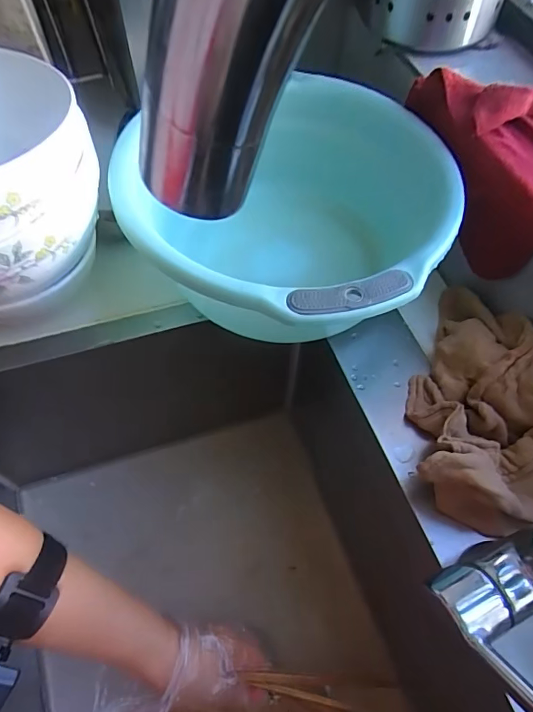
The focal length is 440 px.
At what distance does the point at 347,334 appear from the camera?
0.392 m

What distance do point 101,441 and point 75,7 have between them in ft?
1.873

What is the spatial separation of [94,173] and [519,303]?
1.073 feet

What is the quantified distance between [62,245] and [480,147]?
313 mm

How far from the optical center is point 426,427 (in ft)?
1.108

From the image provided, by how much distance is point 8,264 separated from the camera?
0.286 meters

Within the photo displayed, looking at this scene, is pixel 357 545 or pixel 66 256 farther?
pixel 357 545

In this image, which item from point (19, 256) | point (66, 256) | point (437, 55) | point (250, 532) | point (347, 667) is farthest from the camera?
point (250, 532)

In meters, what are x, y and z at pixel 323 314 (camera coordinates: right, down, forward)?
(0.036, -0.022, 0.289)

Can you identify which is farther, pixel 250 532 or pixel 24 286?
pixel 250 532

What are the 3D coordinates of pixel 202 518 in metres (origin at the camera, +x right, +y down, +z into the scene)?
(-0.076, 0.198, 0.506)

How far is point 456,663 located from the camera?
0.380 metres

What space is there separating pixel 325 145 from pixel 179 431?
1.093 feet

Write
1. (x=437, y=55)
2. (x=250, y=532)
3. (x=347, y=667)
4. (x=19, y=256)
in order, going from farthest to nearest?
(x=250, y=532), (x=437, y=55), (x=347, y=667), (x=19, y=256)

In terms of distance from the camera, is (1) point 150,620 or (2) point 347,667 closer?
(1) point 150,620

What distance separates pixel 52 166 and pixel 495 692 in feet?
1.773

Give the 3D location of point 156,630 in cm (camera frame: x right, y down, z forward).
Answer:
(-8.1, 20.4, 29.8)

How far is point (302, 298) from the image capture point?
11.60 inches

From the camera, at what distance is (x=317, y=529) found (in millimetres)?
496

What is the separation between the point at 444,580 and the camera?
21.9cm

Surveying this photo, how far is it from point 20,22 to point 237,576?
1.728ft

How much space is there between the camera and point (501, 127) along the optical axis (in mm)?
367

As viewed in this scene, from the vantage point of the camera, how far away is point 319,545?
1.582ft
